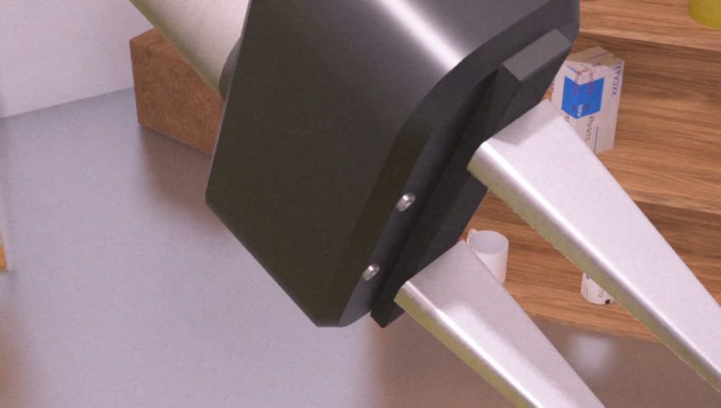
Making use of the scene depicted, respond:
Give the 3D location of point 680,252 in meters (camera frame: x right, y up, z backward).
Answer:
(0.573, -0.086, -2.254)

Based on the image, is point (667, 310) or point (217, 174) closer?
point (667, 310)

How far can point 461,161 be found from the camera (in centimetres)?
28.9

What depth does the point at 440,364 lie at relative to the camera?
6.926 feet

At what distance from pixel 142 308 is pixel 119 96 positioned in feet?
2.56

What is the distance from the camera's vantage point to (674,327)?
10.53 inches

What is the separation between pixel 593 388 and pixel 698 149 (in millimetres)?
439

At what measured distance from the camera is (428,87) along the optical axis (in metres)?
0.26

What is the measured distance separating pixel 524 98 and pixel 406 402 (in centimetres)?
179.6

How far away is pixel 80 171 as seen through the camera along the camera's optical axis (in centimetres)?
259.9

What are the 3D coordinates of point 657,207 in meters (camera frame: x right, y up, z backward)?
(0.524, -0.007, -2.218)

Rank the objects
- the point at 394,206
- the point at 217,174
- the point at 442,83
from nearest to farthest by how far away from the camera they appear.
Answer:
1. the point at 442,83
2. the point at 394,206
3. the point at 217,174

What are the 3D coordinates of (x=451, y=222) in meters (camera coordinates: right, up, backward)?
(0.023, -0.005, -0.315)

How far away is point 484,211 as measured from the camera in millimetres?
2332

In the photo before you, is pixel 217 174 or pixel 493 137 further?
pixel 217 174

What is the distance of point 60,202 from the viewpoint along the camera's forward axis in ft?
8.21

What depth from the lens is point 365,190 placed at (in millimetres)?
285

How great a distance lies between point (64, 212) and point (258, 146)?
2233 mm

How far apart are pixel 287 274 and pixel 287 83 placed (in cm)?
6.7

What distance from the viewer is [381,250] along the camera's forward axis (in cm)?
31.1

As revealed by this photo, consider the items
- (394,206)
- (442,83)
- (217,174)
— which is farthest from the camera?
(217,174)

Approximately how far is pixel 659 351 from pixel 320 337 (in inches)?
22.73
